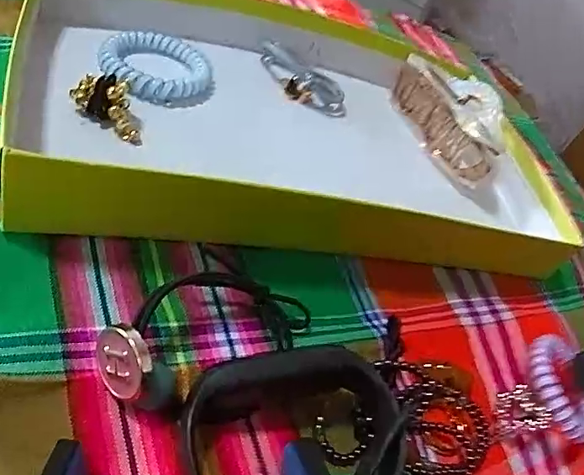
| pixel (181, 4) camera range | 10 in. |
| pixel (474, 5) z-depth | 43 in. |
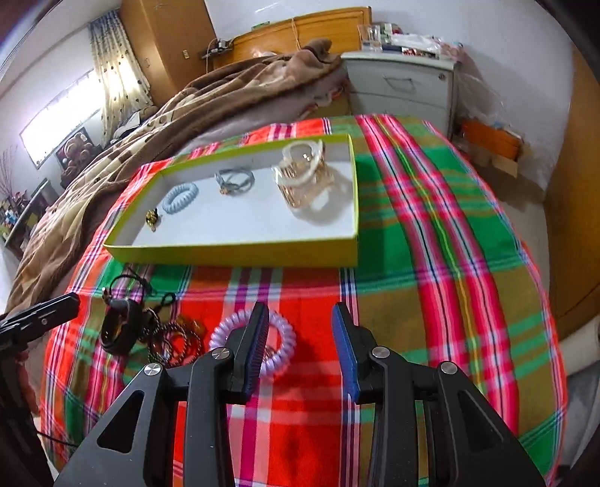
| pixel (320, 419) camera range | 4 in. |
| pixel (126, 251) z-depth | 7 in. |
